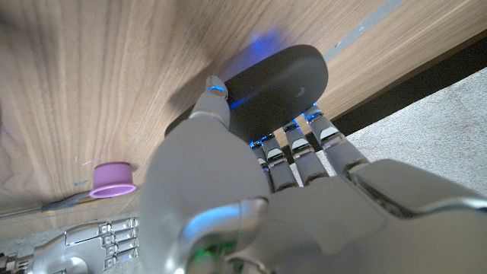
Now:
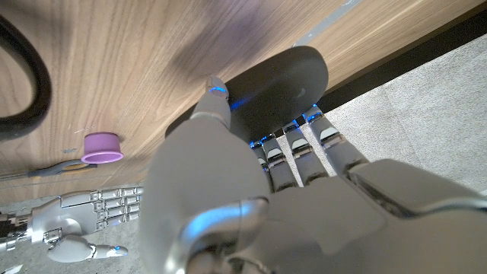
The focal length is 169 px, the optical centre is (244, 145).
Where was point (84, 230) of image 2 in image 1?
[90, 270]
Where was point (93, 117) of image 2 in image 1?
[100, 147]
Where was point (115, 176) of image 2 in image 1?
[132, 203]
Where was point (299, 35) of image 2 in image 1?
[348, 29]
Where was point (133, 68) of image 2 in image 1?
[141, 86]
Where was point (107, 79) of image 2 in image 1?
[111, 102]
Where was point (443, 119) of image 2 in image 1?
out of view
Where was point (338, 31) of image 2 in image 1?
[398, 20]
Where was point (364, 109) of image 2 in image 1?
[423, 118]
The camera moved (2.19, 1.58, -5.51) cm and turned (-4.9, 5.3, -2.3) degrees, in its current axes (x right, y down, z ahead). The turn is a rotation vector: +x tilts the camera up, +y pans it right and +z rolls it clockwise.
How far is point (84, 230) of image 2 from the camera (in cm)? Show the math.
In image 1: (90, 270)
Lens distortion: small, but non-square pixels can throw off triangulation
Depth by eye ≈ 37.5 cm
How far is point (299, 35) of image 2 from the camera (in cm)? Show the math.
In image 1: (348, 29)
Lens distortion: small, but non-square pixels can throw off triangulation
Depth by eye ≈ 23.2 cm
